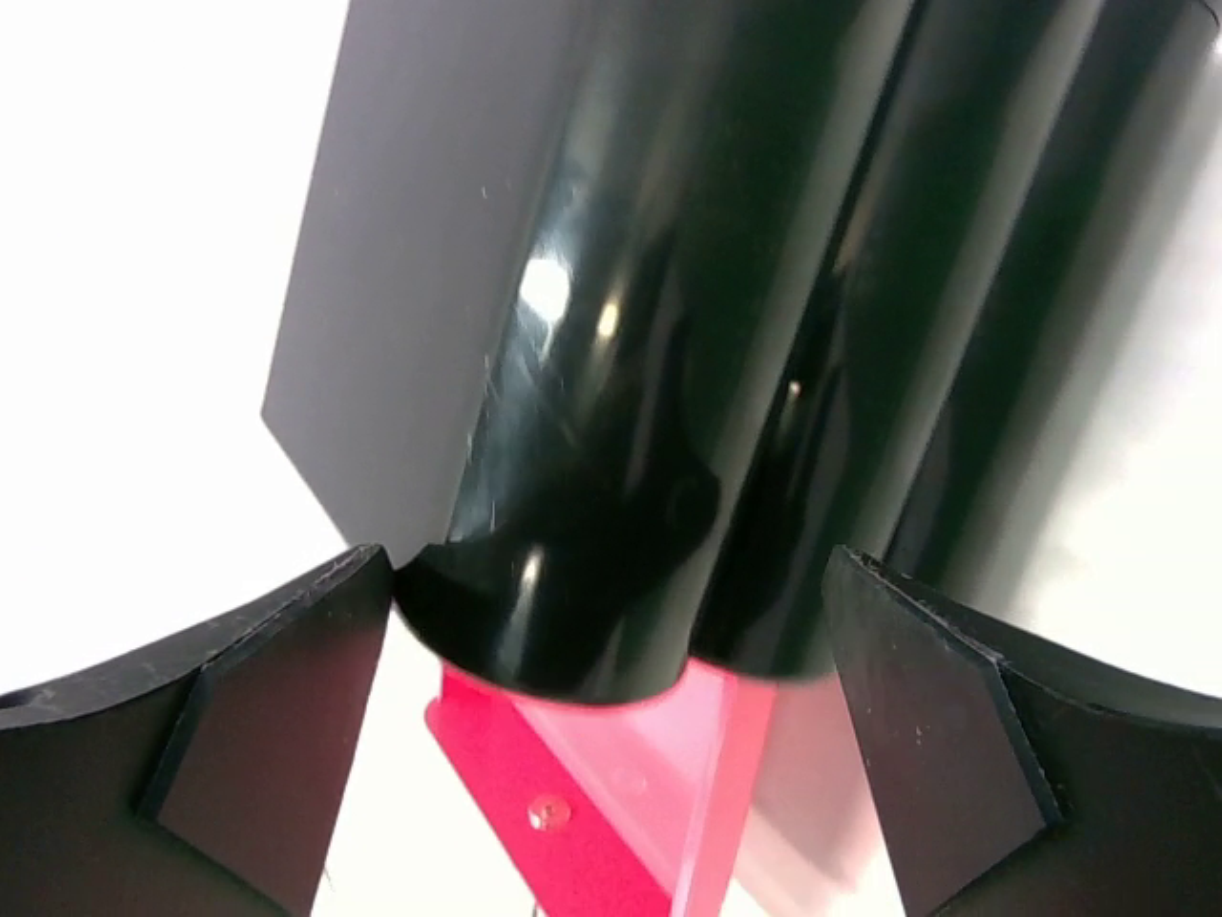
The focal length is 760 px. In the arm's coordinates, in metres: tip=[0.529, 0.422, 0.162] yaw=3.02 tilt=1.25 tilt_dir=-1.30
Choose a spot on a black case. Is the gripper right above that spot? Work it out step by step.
Black case: at (631, 344)
Where the gripper would land: (604, 560)
Error right in the picture ≈ 0.029 m
Error up in the picture ≈ 0.033 m
Picture right, in the arm's axes = (cos(yaw), sin(yaw)) = (cos(3.02), sin(3.02)) = (-0.993, 0.121)
Picture up, in the arm's axes = (-sin(yaw), cos(yaw)) = (-0.121, -0.993)
Move = error right · picture right + error up · picture up = 0.029 · (-0.993, 0.121) + 0.033 · (-0.121, -0.993) = (-0.033, -0.029) m
Goal = tip + move = (0.529, 0.422) + (-0.033, -0.029) = (0.496, 0.393) m
Length of the move = √((-0.033)² + (-0.029)²) = 0.044 m
Lined up (within 0.02 m)? 0.044 ≥ 0.02, so no
